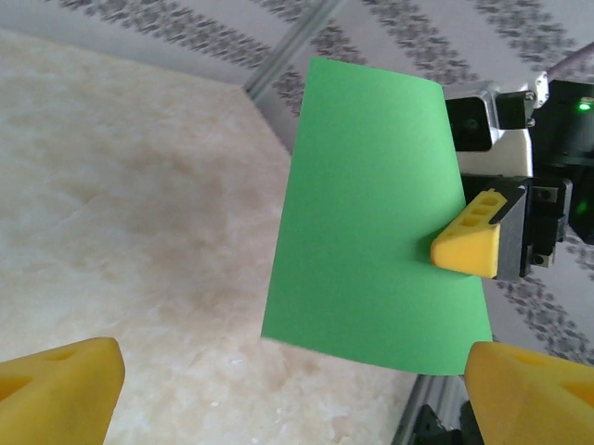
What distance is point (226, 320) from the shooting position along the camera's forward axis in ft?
1.386

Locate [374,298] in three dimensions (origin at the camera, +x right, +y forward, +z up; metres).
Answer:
(0.049, 0.213, -0.043)

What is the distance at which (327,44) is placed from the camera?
2.662 ft

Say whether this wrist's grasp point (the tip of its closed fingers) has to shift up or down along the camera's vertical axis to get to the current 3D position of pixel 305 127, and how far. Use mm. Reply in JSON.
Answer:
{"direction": "up", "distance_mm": 84}

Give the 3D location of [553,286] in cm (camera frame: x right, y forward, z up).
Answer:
(48.0, 66.0, -11.0)

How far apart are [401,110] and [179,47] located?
604 millimetres

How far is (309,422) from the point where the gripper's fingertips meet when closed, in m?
0.379

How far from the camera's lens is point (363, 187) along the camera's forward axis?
198 millimetres

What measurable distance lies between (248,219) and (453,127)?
0.366 metres

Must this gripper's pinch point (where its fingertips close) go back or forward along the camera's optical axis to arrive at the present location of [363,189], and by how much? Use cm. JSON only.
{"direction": "forward", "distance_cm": 10.5}

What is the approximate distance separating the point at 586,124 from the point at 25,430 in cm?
34.6

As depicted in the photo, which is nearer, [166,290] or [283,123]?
[166,290]

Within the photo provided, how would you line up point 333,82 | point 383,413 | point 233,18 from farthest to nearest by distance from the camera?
point 233,18
point 383,413
point 333,82

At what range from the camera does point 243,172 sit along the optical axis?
2.086 ft

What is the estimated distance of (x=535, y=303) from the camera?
2.231 feet

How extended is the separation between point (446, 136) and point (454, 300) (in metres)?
0.100

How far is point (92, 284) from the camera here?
0.337 m

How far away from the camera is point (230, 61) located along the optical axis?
0.791 metres

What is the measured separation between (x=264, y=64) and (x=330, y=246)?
0.772m

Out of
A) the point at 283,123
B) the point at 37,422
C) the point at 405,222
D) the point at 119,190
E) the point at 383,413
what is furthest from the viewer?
the point at 283,123

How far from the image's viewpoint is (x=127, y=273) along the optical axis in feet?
1.209

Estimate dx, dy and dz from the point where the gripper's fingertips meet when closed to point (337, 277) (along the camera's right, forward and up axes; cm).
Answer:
(2.6, 11.5, 0.5)

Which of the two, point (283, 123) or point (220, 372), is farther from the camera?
point (283, 123)

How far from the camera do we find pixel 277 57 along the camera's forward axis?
2.800ft

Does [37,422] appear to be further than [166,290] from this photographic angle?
No

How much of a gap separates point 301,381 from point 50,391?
1.360 ft

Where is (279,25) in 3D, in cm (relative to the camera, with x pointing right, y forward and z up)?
(-2.4, 78.5, 43.3)
